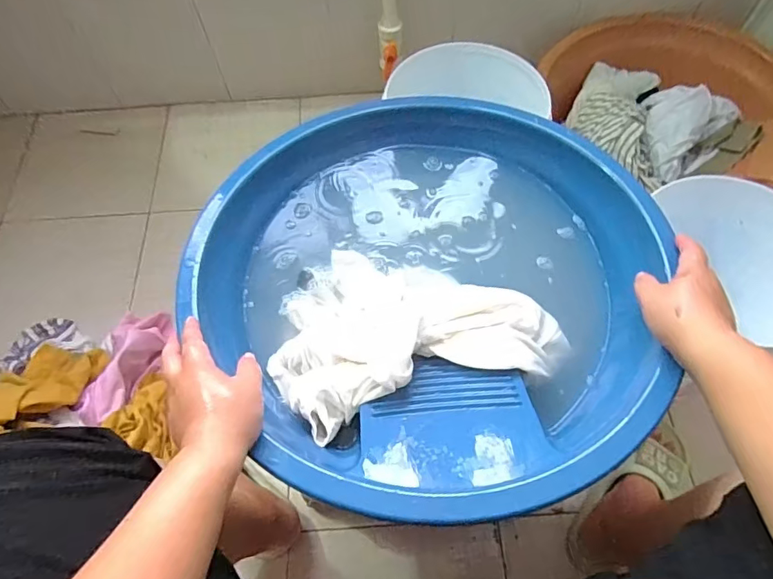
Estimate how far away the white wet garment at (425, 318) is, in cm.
50.6
